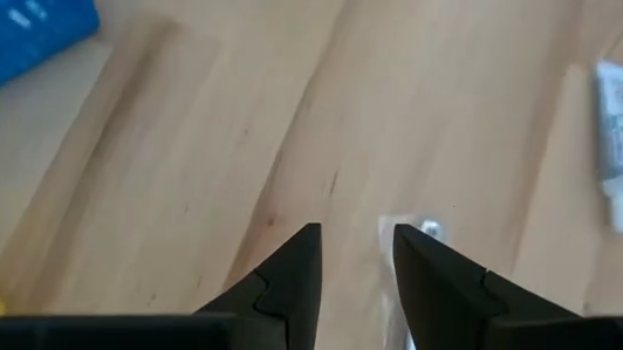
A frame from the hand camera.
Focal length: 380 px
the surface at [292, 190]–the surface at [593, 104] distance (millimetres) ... 189
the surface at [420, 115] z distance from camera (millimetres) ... 204
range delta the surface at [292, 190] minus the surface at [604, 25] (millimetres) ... -43
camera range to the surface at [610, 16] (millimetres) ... 233
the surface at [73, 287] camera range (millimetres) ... 168
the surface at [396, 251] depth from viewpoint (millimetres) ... 101
